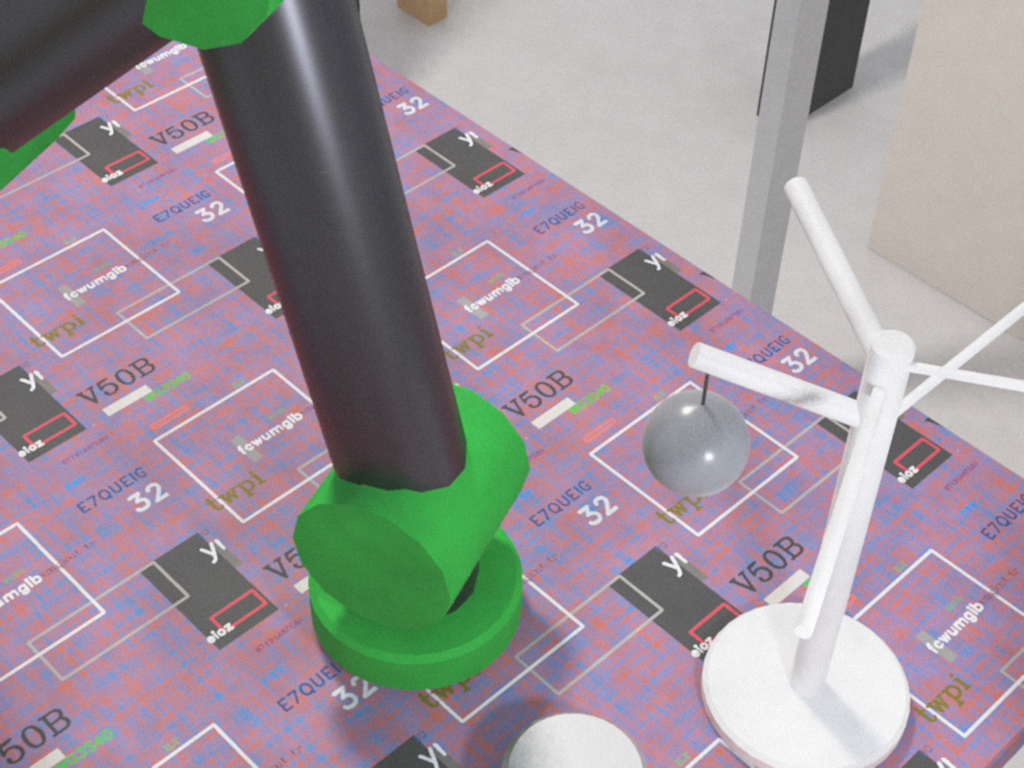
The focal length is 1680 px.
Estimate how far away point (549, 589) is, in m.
1.096
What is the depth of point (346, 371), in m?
0.896
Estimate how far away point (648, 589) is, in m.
1.098
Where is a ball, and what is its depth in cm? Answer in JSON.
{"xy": [695, 443], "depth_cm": 85.7}
